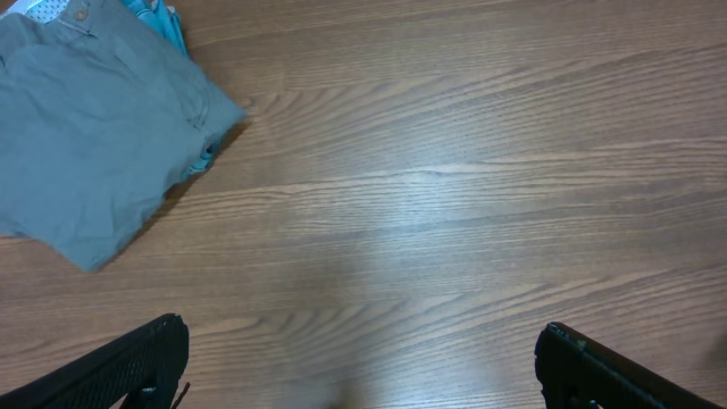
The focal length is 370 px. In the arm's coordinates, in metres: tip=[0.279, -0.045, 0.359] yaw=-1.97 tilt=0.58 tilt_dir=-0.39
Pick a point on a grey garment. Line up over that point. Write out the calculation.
Grey garment: at (115, 111)
Where the gripper would land: (364, 270)
Gap right in the image ~ -0.272 m
Gap up in the image ~ 0.169 m
Image right, in the arm's axes = (cos(yaw), sin(yaw)) = (cos(-1.97), sin(-1.97)) = (-0.389, -0.921)
Image up, in the arm's axes = (-sin(yaw), cos(yaw)) = (0.921, -0.389)
Move = gap right * image right + gap up * image up = -0.272 * (-0.389, -0.921) + 0.169 * (0.921, -0.389) = (0.261, 0.185) m
New position = tip + move = (0.279, -0.045) + (0.261, 0.185) = (0.540, 0.140) m
Length of the move = sqrt(0.261**2 + 0.185**2) = 0.320 m
Lined up to begin with (within 0.02 m)? 0.320 >= 0.02, so no
